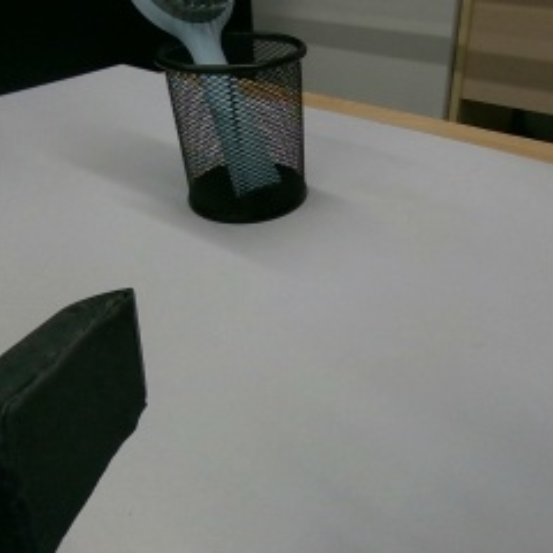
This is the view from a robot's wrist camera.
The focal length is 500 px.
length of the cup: 12.5 cm
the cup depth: 28.6 cm
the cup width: 7.7 cm
